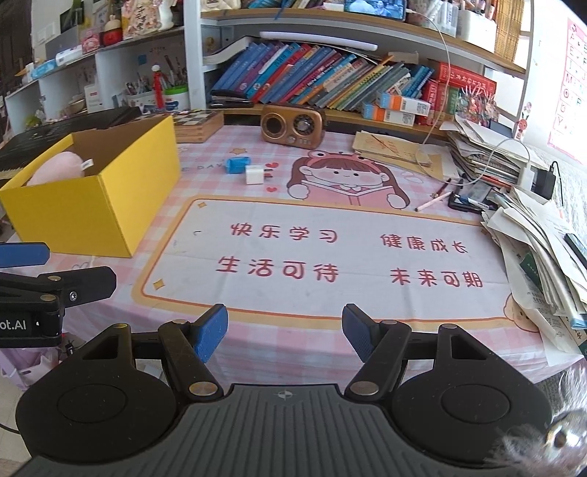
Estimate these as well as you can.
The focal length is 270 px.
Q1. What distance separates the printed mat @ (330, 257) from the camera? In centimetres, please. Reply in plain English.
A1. Looking through the camera, the printed mat @ (330, 257) is about 31.8cm away.

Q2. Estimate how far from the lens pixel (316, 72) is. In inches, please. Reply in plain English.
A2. The distance from the camera to pixel (316, 72) is 25.3in.

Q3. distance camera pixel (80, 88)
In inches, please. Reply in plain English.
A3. From where the picture was taken, pixel (80, 88) is about 34.7in away.

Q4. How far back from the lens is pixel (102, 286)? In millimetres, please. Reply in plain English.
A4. Relative to the camera, pixel (102, 286) sits at a depth of 127mm.

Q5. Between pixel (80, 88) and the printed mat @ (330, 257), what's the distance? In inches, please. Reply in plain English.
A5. The segment joining pixel (80, 88) and the printed mat @ (330, 257) has a length of 55.0in.

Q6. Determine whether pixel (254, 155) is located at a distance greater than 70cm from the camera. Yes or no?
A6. no

